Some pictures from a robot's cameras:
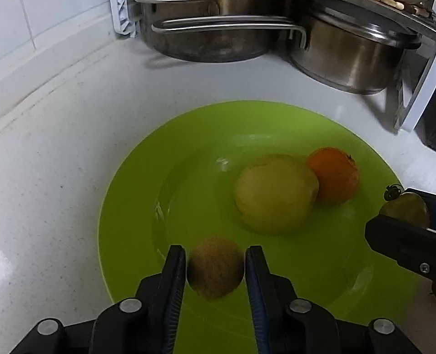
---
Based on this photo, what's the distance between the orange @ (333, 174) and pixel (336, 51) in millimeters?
178
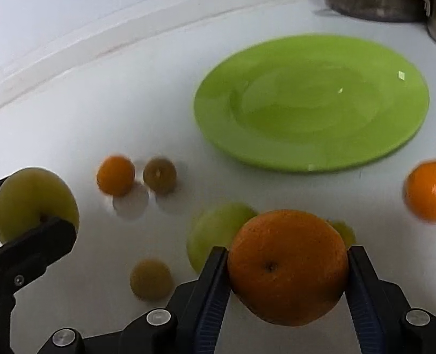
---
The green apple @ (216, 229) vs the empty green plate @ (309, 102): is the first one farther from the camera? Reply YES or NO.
NO
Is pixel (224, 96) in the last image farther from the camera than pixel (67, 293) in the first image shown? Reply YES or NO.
YES
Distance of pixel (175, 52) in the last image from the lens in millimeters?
453
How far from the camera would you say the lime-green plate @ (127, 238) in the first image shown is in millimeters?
160
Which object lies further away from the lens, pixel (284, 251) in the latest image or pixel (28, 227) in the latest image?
pixel (28, 227) in the latest image
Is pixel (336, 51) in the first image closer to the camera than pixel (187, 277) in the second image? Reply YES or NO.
NO
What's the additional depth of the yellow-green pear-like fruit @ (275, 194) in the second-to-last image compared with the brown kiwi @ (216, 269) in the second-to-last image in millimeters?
43
